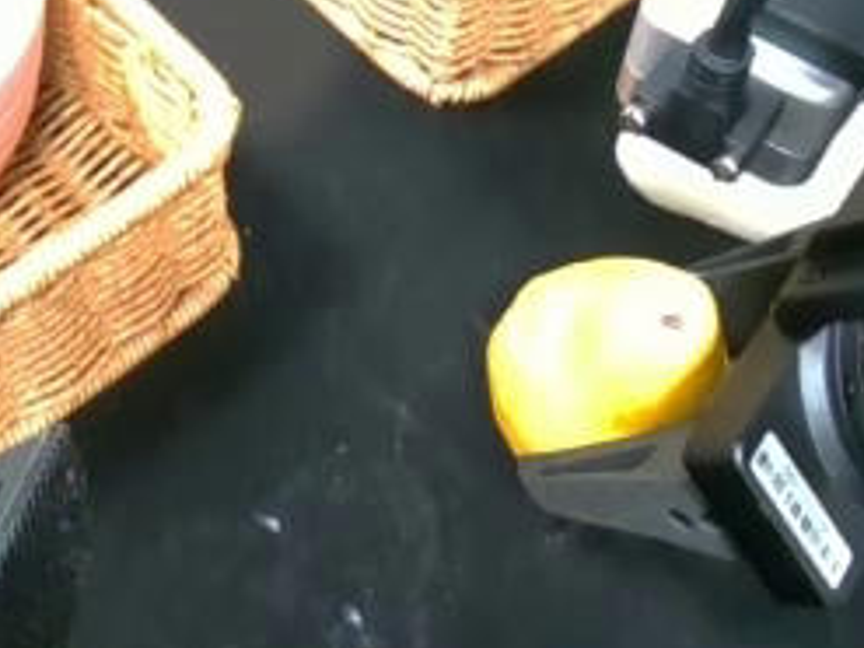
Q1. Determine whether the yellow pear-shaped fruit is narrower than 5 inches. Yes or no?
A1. Yes

